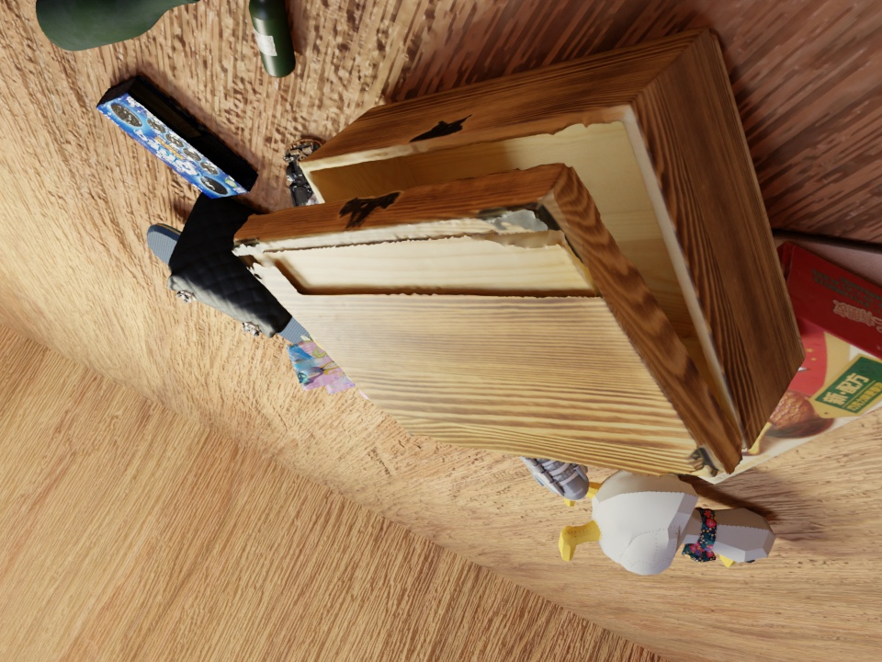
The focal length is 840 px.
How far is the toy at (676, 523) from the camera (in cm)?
107.9
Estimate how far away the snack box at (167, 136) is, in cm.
82.8
